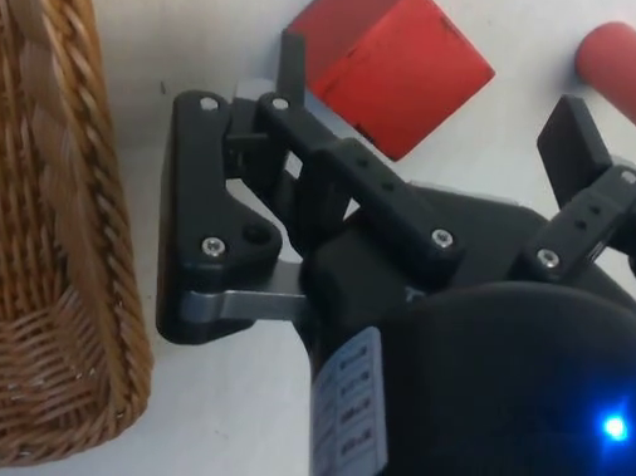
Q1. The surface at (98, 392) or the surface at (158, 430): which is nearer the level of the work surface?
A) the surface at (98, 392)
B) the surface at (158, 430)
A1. B) the surface at (158, 430)

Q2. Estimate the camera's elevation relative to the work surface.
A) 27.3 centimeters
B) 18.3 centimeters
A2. A) 27.3 centimeters

